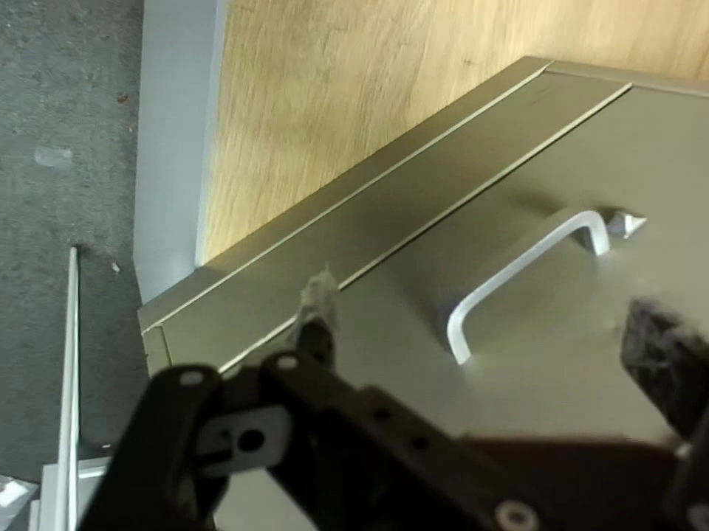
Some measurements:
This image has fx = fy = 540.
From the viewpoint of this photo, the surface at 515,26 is 0.456 meters away.
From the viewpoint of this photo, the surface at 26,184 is 1.176 meters away.
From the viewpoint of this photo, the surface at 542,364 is 0.225 meters away.
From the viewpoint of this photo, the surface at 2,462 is 1.403 meters away.
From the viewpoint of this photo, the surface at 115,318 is 1.372 meters away.
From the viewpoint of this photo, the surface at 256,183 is 0.420 meters away.
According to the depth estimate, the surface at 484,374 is 0.233 meters from the camera.
